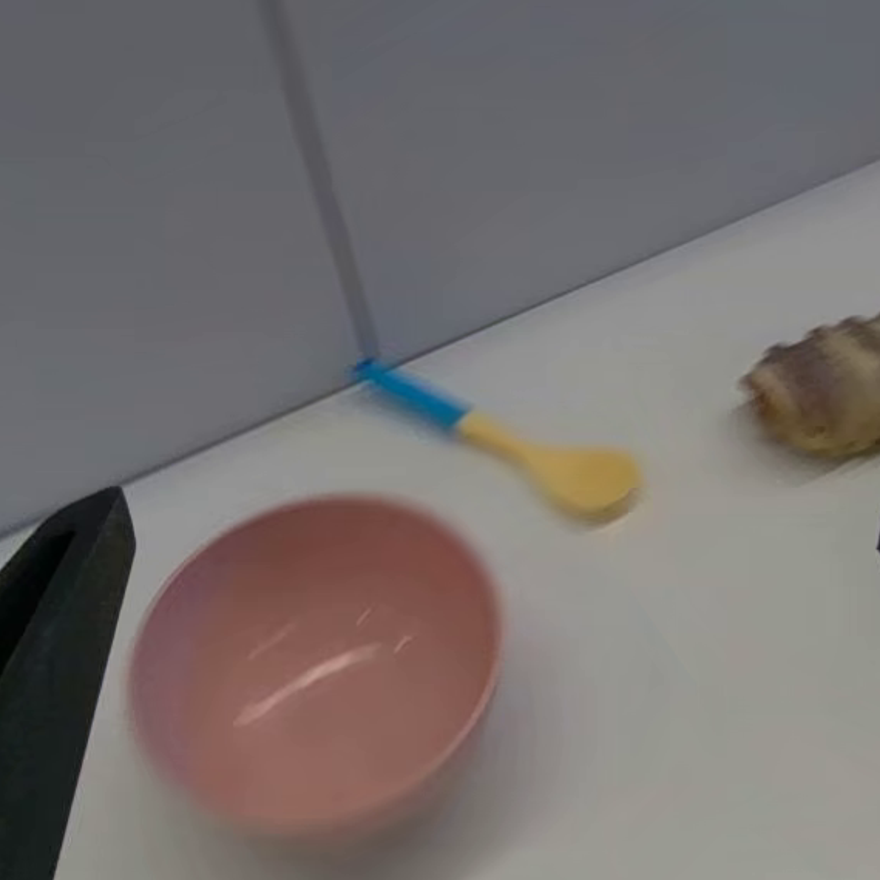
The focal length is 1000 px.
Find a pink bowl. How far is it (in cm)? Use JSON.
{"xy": [318, 661], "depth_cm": 44.6}
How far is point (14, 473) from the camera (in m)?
0.532
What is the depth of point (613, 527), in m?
0.486
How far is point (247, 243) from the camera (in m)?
0.498
